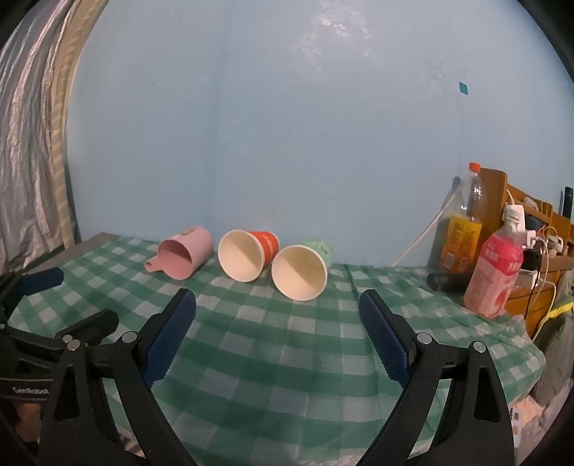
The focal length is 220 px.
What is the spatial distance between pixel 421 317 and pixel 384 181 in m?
0.272

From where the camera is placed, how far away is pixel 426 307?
0.300 m

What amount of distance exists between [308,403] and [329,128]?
1.412ft

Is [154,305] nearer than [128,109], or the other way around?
[154,305]

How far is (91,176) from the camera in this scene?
1.468 ft

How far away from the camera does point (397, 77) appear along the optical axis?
33.1cm

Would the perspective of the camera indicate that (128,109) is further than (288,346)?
Yes

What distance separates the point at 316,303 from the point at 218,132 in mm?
368

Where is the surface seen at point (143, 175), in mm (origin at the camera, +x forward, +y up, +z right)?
(439, 136, -316)

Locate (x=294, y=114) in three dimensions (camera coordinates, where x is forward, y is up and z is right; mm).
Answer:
(382, 227, 32)

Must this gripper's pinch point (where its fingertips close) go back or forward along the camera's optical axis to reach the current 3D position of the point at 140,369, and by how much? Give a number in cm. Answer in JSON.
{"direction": "back", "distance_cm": 7.7}

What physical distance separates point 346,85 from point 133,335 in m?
0.479

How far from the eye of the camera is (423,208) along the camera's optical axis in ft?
1.363

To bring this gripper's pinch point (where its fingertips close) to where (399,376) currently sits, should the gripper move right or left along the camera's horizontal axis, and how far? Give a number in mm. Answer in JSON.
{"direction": "right", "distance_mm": 43}

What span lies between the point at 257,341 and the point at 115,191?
512 mm

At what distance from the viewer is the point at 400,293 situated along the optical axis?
34.3cm

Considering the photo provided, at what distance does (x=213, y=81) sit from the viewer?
367 millimetres

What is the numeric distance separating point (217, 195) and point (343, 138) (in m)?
0.277

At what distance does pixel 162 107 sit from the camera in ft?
1.274

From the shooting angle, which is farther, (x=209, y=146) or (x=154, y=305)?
(x=209, y=146)

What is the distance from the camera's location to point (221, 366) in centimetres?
19.6

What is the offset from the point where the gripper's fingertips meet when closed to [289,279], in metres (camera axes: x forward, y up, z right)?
(0.222, -0.039, 0.018)

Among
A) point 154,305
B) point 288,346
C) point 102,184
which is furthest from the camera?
point 102,184

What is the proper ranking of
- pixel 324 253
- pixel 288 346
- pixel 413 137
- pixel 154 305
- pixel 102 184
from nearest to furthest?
pixel 288 346
pixel 154 305
pixel 324 253
pixel 413 137
pixel 102 184

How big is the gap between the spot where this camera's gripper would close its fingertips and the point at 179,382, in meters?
0.151

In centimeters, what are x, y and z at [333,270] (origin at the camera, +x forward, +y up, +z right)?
(43.1, -7.6, 11.1)

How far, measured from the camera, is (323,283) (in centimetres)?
31.1
